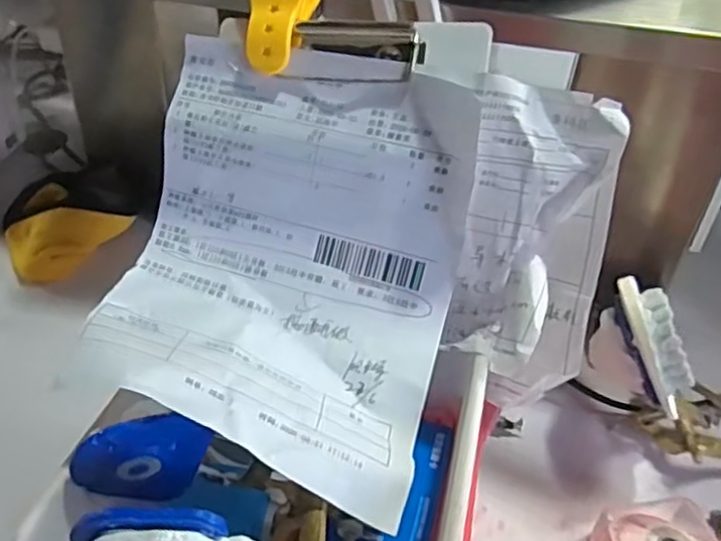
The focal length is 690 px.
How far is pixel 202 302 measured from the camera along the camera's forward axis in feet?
1.035

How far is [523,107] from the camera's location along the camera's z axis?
11.78 inches

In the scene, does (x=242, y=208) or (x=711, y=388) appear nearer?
(x=242, y=208)

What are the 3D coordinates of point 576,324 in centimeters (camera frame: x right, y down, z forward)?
(9.6, 2.4, 33.4)

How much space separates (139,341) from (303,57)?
0.145 metres

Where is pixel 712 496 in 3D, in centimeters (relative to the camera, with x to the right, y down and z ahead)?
(20.4, 13.2, 44.9)

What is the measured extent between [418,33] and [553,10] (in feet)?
0.434

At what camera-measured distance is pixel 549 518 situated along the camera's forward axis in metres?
0.429

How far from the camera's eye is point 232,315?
31.3cm

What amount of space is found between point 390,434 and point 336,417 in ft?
0.083

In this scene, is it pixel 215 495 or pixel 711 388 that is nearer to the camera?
pixel 215 495

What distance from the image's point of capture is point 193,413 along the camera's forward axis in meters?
0.253

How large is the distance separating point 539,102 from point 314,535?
198 millimetres

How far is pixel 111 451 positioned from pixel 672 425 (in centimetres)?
35.8

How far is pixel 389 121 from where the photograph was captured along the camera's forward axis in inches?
12.08

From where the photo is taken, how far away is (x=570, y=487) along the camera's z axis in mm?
446

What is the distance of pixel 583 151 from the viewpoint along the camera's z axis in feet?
1.022

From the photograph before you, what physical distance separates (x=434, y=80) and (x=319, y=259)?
0.096 meters

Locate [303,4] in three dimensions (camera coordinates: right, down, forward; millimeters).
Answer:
(-28, -126, 318)

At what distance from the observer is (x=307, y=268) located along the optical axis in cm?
32.8
